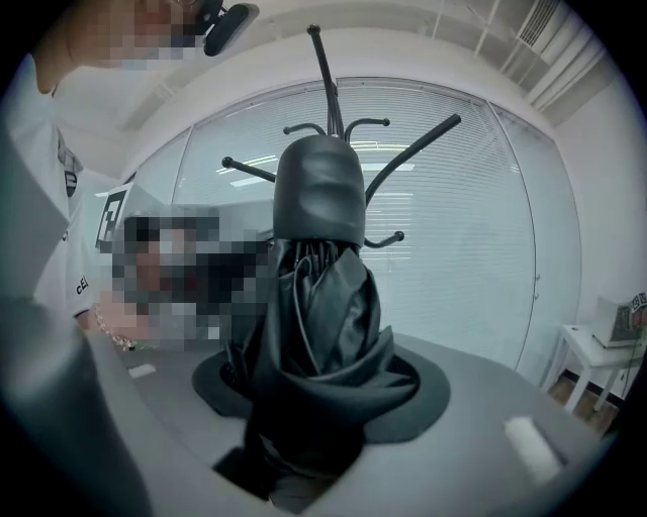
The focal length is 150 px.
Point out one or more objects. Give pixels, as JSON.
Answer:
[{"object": "folded umbrella", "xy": [317, 303]}]

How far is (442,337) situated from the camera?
532 mm

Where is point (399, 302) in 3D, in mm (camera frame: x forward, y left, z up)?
(568, -310, -187)

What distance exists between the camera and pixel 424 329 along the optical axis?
0.55 metres

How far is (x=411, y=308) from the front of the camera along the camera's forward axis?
0.56 metres

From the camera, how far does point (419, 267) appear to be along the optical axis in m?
0.55

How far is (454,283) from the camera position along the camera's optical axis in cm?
52.5

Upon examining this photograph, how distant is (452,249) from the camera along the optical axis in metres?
0.53

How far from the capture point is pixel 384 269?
58.0 centimetres

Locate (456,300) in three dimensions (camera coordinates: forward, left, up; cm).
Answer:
(52.3, -57.4, -19.0)

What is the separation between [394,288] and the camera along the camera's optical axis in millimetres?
572
